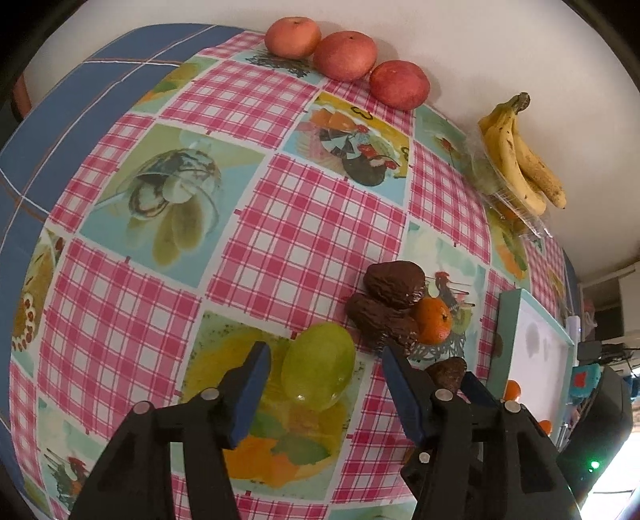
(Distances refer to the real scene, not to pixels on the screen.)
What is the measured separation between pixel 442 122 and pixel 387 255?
281 millimetres

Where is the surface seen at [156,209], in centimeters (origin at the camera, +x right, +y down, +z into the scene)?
(-11.6, -5.0, 13.6)

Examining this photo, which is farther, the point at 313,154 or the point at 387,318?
the point at 313,154

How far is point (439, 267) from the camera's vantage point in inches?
8.09

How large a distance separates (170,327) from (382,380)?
0.148 m

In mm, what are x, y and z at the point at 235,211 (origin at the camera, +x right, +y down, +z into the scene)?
(-60, -48, 156)

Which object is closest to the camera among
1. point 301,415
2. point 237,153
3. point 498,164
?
point 301,415

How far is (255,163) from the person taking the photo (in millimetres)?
167

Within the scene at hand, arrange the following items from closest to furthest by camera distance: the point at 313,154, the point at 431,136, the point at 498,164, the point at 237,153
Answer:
1. the point at 237,153
2. the point at 313,154
3. the point at 498,164
4. the point at 431,136

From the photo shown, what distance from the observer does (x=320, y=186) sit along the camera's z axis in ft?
0.593

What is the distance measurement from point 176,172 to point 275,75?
0.163m

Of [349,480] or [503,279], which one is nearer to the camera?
[349,480]

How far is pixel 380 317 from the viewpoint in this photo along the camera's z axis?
150mm

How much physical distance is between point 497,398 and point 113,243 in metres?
0.345

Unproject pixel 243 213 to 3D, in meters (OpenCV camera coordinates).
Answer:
(-0.055, -0.046, 0.157)

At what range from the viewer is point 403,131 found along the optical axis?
0.804 feet

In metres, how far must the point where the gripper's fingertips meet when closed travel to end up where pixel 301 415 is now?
0.055

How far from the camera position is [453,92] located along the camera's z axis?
0.258 metres

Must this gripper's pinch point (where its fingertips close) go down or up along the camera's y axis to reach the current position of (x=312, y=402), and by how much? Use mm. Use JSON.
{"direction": "down", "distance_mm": 29}

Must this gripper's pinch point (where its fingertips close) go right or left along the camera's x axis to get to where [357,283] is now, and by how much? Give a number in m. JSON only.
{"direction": "right", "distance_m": 0.024}

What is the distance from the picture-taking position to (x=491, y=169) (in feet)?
0.709

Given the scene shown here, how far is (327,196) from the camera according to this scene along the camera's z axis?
0.181m

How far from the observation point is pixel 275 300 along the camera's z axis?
0.153 m

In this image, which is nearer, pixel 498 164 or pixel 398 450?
pixel 398 450

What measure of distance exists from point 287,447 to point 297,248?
13.5cm

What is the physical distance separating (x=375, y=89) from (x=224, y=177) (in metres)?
0.223

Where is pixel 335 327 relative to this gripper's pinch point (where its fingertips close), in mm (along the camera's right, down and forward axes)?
(6, -10, 1)
